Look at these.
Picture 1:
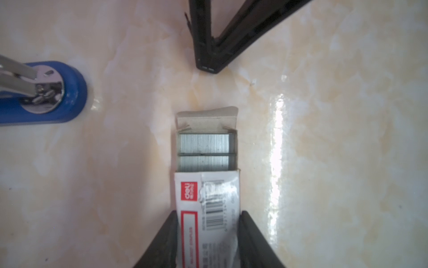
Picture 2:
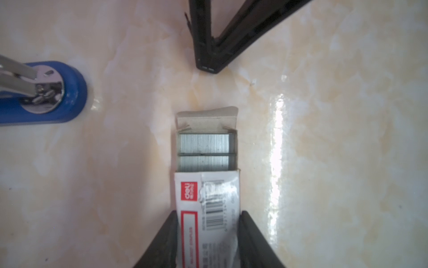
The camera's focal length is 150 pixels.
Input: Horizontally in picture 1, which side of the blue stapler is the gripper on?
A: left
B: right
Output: B
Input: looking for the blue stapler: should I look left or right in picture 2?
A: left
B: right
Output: A
